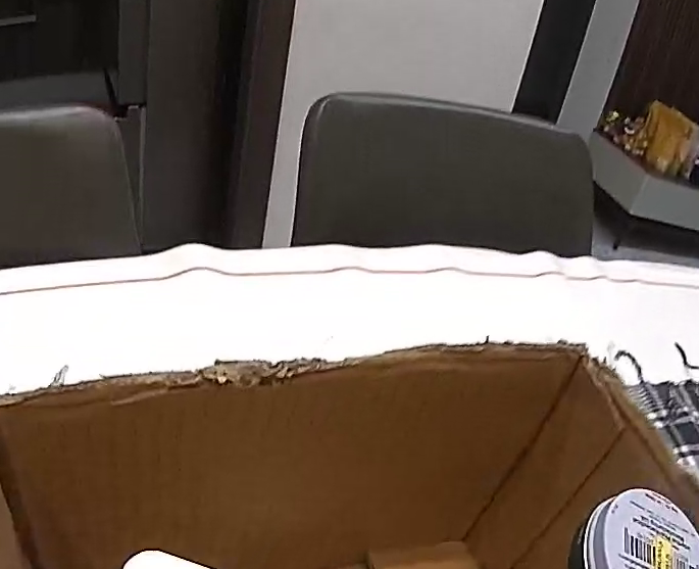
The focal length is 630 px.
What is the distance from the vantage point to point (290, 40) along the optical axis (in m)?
1.262

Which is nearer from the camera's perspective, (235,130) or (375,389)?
(375,389)

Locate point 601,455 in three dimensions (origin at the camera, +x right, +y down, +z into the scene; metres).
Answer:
(0.107, 0.064, 0.241)

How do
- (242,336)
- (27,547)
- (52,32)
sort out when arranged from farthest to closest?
1. (52,32)
2. (242,336)
3. (27,547)

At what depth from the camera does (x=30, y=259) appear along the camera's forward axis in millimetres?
469

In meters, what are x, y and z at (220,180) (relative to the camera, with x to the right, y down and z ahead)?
(-0.328, -0.286, 1.644)

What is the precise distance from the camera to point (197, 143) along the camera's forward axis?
158.8 centimetres

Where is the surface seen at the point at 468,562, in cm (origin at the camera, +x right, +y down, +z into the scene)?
(6.9, 14.6, 31.4)

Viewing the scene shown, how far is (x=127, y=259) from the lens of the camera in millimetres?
487

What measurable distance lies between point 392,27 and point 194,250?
101.2cm

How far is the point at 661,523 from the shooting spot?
0.522 ft

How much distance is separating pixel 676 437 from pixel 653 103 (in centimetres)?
246.1

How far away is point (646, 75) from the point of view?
8.346 feet

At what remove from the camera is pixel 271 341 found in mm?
440

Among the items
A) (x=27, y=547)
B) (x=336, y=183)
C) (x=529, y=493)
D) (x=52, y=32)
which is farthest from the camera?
(x=52, y=32)

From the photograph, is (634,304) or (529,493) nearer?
(529,493)

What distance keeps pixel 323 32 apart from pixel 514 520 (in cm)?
119.5

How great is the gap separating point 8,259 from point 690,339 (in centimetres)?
66.6

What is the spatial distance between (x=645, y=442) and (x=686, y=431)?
0.316 metres

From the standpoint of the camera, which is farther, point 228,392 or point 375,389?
point 375,389

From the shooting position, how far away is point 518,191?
0.684 m

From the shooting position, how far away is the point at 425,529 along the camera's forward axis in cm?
30.1

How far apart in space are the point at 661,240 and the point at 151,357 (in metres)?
2.738
